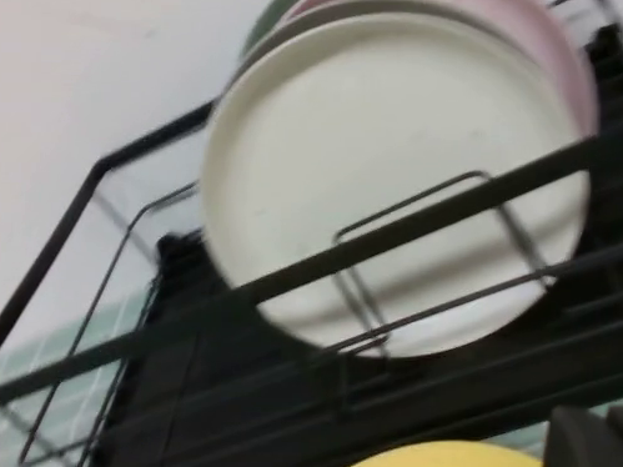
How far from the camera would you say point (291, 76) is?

around 371 millimetres

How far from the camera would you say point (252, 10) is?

around 556 millimetres

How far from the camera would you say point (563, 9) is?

around 528 millimetres

